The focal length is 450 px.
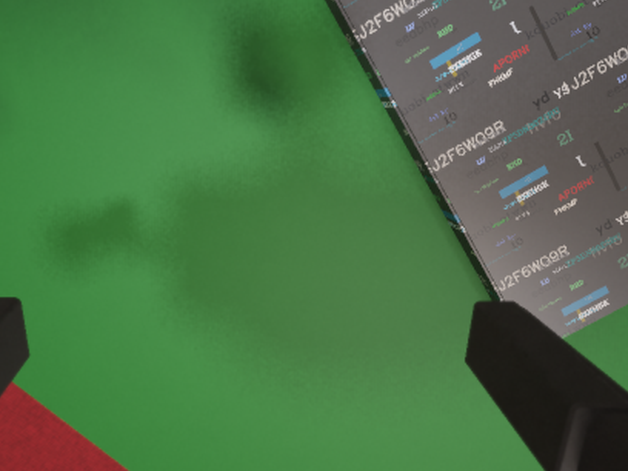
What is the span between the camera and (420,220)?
0.675ft

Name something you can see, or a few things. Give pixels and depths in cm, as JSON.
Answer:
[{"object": "book", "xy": [551, 3], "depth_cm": 17.6}]

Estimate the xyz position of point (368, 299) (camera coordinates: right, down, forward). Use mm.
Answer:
(21, 27, 212)

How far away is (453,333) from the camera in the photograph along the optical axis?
0.735ft

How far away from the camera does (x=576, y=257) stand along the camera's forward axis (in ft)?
0.684

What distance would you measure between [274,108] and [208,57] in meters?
0.034

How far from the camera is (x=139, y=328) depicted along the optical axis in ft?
0.644

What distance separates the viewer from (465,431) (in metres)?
0.240

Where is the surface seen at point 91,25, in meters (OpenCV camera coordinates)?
(-0.089, -0.084, 0.156)

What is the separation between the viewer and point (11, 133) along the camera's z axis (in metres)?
0.162

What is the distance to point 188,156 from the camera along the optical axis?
0.586 feet

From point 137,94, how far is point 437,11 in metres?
0.119

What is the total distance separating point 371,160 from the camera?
194 millimetres
